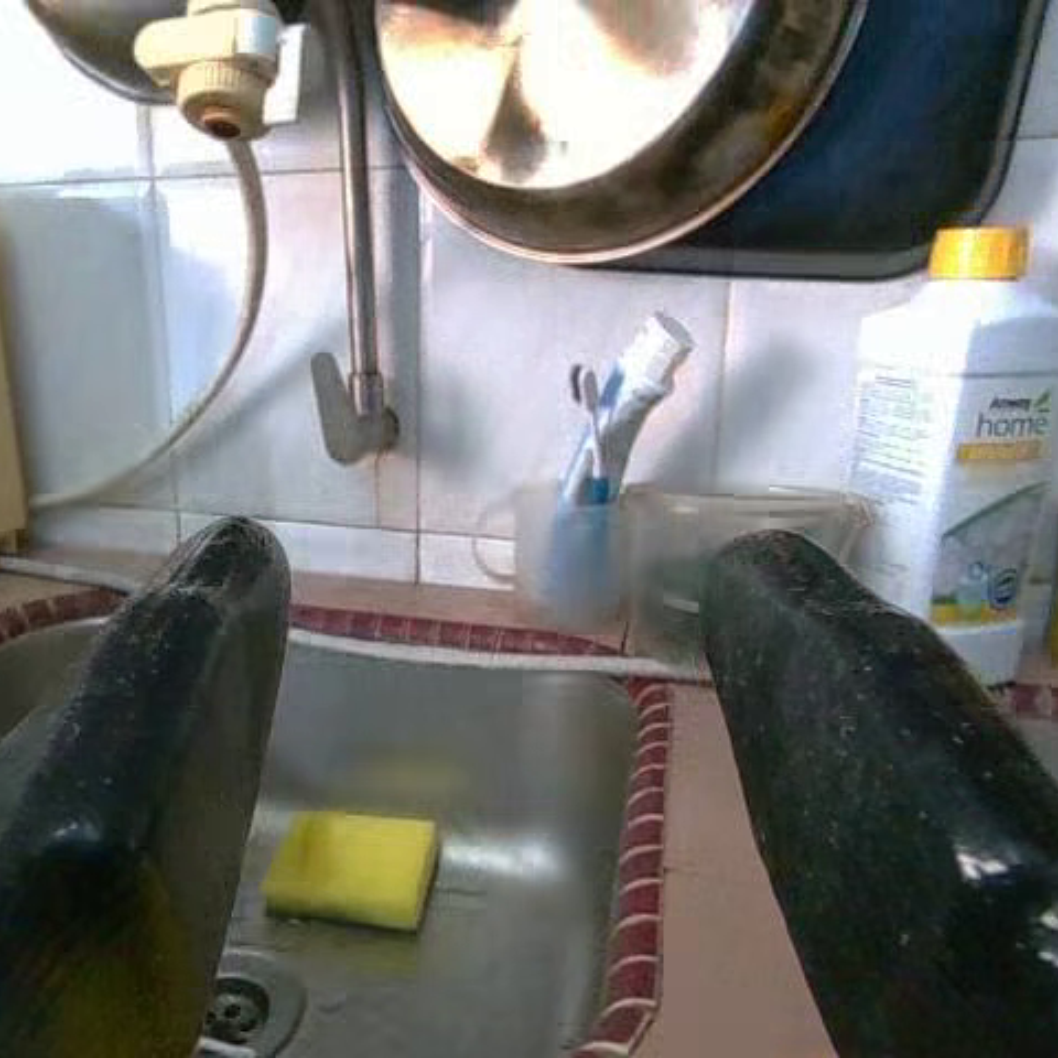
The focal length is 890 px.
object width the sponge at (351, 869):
7 cm
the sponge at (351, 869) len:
10 cm
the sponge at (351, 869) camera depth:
53 cm
